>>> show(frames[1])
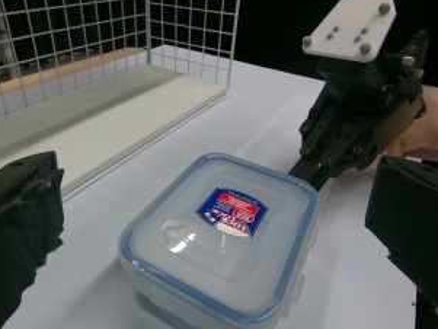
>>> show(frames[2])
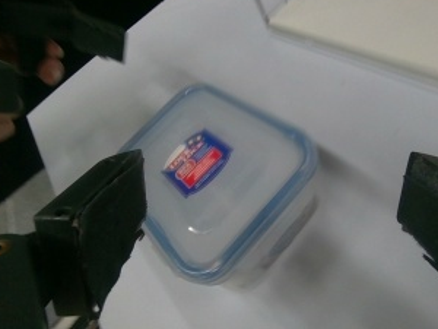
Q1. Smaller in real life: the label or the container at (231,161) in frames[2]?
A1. the label

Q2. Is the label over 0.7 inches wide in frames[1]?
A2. yes

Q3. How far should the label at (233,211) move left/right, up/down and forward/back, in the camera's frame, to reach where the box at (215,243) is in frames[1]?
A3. 0.5 inches to the left, then 0.6 inches down, then 0.8 inches back

